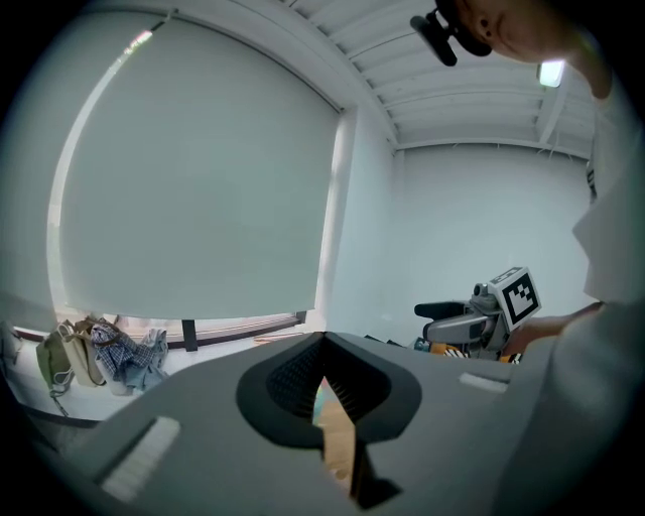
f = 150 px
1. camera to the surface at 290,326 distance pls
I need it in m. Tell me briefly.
Its depth is about 1.27 metres.
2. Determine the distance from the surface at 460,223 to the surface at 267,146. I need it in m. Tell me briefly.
Close to 1.96 metres.
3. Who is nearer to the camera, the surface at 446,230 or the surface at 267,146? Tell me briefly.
Closer: the surface at 267,146
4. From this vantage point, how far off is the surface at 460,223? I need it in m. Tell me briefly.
Close to 1.32 metres.
